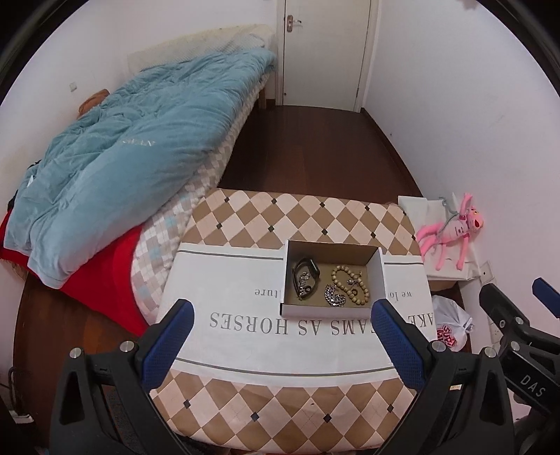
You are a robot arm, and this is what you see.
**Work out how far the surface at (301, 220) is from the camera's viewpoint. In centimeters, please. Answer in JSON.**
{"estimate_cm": 49.9}

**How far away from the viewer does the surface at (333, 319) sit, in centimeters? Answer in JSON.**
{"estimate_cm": 36.7}

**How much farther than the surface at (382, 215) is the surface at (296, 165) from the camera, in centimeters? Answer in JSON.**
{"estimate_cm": 84.3}

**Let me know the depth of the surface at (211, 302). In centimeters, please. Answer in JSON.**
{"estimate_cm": 37.8}

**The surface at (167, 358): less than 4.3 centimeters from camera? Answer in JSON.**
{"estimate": false}

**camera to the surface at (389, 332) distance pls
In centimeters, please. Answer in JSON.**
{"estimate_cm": 8.6}

